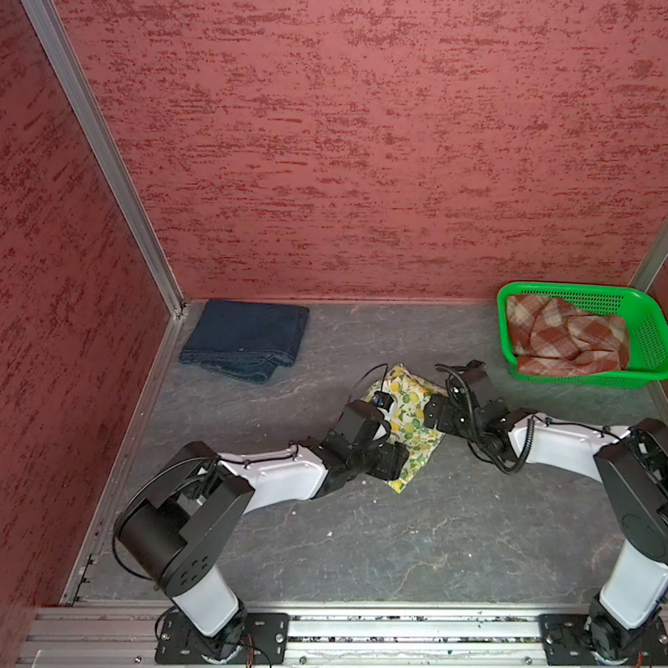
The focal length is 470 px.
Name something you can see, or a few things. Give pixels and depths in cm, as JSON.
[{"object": "green plastic basket", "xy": [653, 351], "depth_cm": 108.6}, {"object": "reddish brown skirt", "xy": [548, 337], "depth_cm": 111.2}, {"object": "aluminium front rail", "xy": [69, 632], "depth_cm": 134.8}]
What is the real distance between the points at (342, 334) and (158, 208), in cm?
50.2
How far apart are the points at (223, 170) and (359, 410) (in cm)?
60.6
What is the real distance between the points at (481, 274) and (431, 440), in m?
0.47
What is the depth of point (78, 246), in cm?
87.7
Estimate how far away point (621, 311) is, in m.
1.17
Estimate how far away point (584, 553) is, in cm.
85.0
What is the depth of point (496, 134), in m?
0.92
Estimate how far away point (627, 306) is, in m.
1.16
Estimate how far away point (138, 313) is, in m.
1.10
